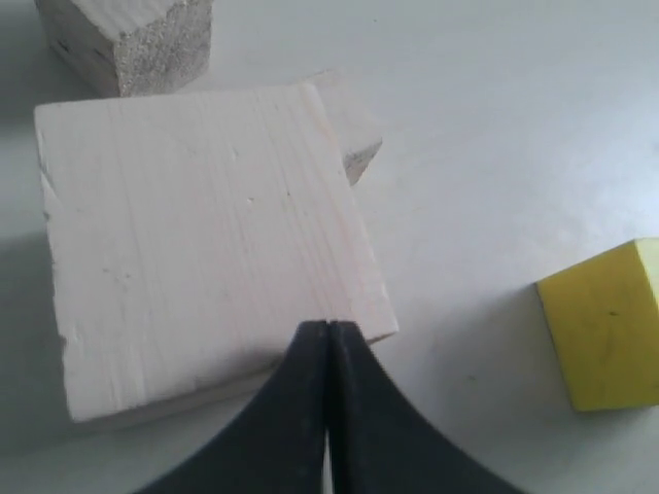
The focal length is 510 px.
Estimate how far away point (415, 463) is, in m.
0.065
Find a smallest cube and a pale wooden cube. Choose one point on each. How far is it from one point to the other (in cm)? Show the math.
Smallest cube: pixel (600, 304), depth ≈ 21.2 cm
Pale wooden cube: pixel (129, 46), depth ≈ 18.5 cm
Offset across the image ≈ 20.9 cm
Depth offset = 21.2 - 18.5 = 2.7 cm
Total distance = √(offset across the image² + depth offset²) = √(20.9² + 2.7²) = 21.1 cm
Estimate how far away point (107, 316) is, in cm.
11.6
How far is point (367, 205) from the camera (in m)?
0.238
